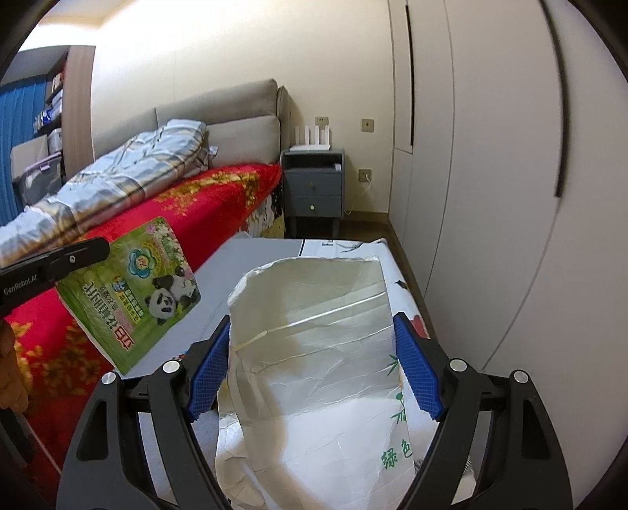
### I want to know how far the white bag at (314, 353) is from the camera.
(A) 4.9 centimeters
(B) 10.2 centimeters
B

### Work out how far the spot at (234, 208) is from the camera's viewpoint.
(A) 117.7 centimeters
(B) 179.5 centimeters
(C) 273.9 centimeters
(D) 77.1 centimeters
D

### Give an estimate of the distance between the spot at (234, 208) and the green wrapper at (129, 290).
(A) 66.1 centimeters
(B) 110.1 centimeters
A

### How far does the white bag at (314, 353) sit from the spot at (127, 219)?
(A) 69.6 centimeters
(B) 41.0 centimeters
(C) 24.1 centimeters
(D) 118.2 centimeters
A

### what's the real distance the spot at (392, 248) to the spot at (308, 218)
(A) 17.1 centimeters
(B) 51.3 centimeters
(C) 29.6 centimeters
B

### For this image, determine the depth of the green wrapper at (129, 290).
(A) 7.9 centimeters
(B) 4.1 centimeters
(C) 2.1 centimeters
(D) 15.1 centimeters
D

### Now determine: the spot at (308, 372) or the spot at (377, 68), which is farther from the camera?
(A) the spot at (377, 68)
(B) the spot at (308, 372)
A

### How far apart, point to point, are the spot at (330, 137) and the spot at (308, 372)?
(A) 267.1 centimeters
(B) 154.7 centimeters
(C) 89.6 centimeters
B

